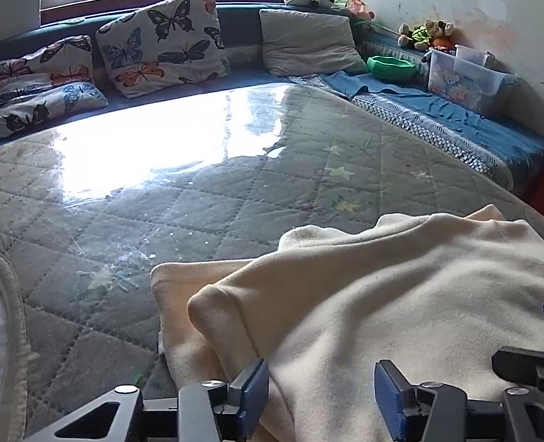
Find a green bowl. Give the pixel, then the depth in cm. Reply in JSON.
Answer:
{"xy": [391, 68], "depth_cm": 181.2}

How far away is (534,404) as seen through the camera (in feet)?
0.242

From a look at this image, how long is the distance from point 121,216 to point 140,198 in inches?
0.95

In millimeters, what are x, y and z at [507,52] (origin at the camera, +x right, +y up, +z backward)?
(1126, 895, -1570)

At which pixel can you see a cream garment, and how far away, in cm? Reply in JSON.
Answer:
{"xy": [388, 298], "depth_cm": 21.1}

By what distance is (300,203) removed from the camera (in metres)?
0.298

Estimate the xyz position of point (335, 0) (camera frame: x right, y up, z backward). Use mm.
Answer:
(350, 1414, -2181)

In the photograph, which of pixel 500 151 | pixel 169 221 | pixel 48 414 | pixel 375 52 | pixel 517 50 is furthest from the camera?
pixel 375 52

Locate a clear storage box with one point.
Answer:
[468, 78]

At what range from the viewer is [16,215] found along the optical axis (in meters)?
0.279

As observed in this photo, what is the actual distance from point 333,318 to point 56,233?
21.2 centimetres

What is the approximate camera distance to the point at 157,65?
159.8 centimetres

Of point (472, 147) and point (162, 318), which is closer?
point (162, 318)

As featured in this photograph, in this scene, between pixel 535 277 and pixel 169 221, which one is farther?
pixel 169 221

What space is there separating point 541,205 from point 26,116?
2.065 metres

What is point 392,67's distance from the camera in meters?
1.809

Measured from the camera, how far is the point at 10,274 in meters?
0.231

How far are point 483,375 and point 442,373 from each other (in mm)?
22

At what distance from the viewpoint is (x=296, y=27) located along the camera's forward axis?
1900 mm

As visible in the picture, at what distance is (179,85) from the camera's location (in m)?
1.651
